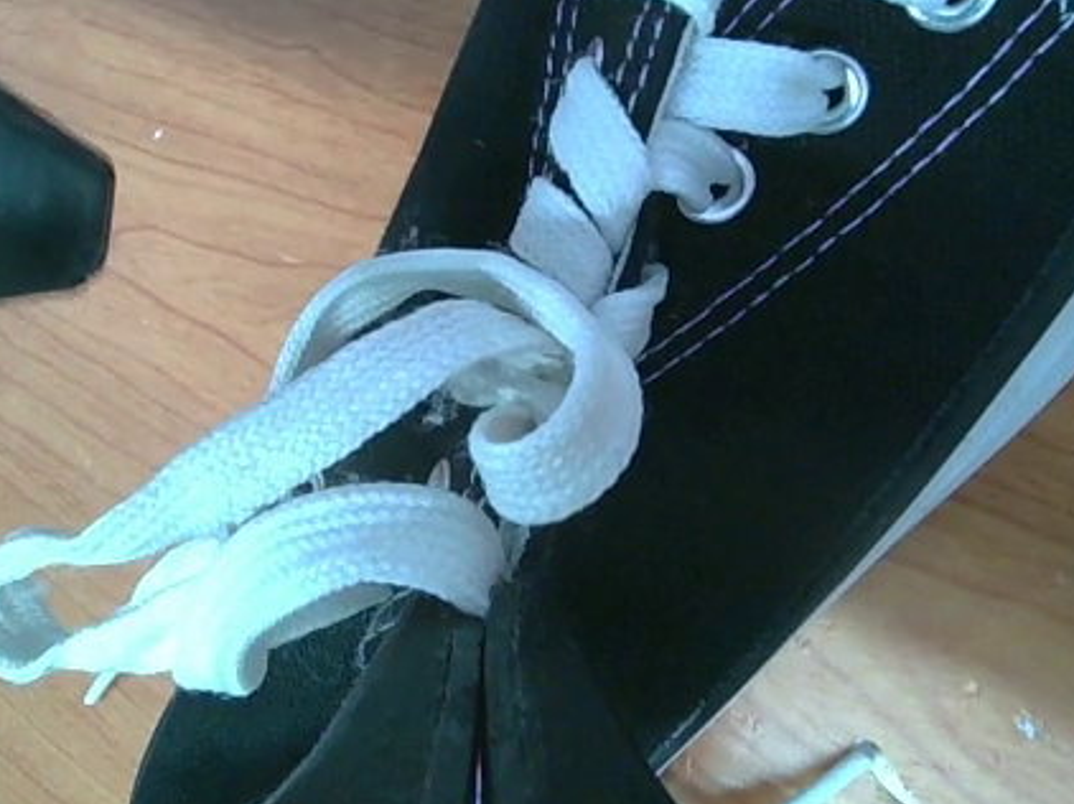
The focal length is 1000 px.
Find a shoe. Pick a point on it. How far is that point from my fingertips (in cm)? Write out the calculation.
Where the fingertips would meet: at (492, 631), depth ≈ 9.5 cm
Shoe: at (879, 39), depth ≈ 10.8 cm
Ahead = object depth − fingertip depth = 10.8 − 9.5 = 1.3 cm
Right of the fingertips ≈ 4.2 cm
Down from the fingertips ≈ -6.0 cm
Straight-line distance = √(ahead² + right² + down²) = √(1.3² + 4.2² + (-6.0)²) = 7.4 cm
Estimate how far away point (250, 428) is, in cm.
9.0
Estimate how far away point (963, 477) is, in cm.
11.8
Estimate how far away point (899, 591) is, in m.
0.13
